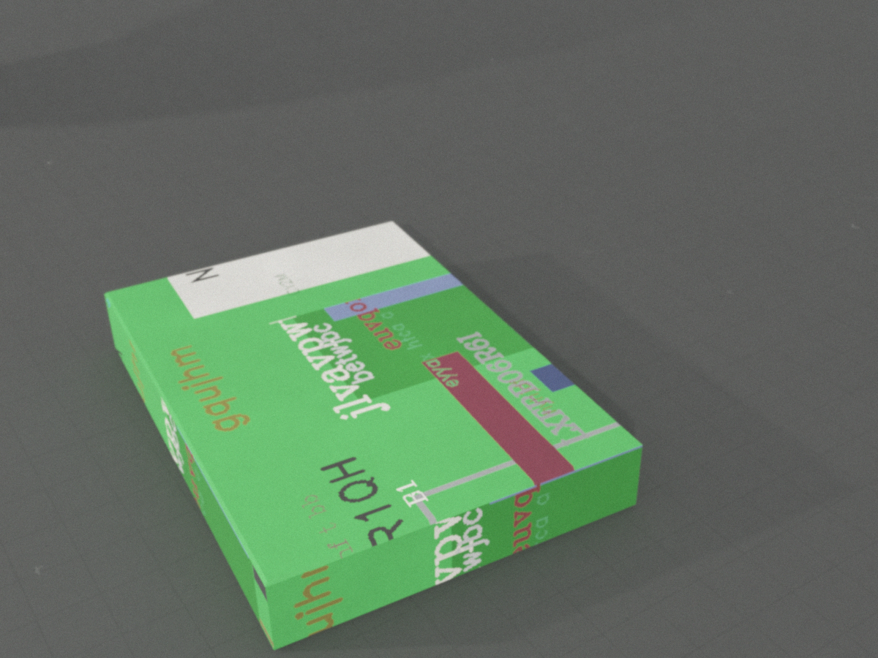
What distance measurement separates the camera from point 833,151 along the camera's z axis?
46.2 centimetres

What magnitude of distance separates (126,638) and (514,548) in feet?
0.298

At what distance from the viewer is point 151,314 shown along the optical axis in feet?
1.042

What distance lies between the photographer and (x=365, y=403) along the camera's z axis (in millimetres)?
279

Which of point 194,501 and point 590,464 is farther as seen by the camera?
point 194,501

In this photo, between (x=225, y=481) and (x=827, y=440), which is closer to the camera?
(x=225, y=481)

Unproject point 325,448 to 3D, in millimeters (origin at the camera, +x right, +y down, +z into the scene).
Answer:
(-27, 29, 264)

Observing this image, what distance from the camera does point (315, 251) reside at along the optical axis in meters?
0.349

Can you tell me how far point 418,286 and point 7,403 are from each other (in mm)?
125

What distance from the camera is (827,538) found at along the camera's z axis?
26.5 cm

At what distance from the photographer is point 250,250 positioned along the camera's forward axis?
39.4 centimetres

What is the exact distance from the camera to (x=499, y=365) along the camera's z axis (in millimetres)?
293

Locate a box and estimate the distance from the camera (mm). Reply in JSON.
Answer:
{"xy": [361, 424], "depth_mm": 272}

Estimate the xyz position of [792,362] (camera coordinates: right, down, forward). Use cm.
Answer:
(10.7, 1.0, 32.9)

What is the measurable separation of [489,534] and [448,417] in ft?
0.112

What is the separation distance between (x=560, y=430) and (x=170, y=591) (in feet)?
0.329

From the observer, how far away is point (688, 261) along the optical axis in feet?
1.257

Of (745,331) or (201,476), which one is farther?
(745,331)
